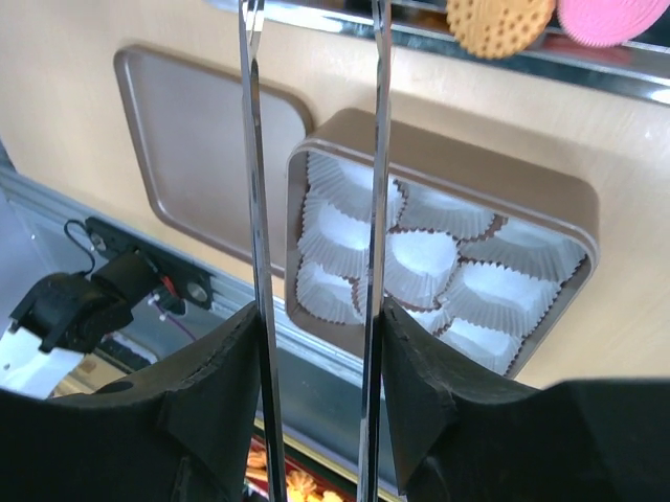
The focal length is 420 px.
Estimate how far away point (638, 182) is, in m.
0.225
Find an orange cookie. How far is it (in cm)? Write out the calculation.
Location: (492, 28)
Edges: (450, 29), (543, 29)
Size in pixels = 543 − 450 = 93 px
Real size ≈ 4.2 cm
Depth = focal length × real size / size in pixels = 420 × 4.2 / 93 = 19.0 cm
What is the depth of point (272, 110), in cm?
30.4
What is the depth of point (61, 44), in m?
0.366
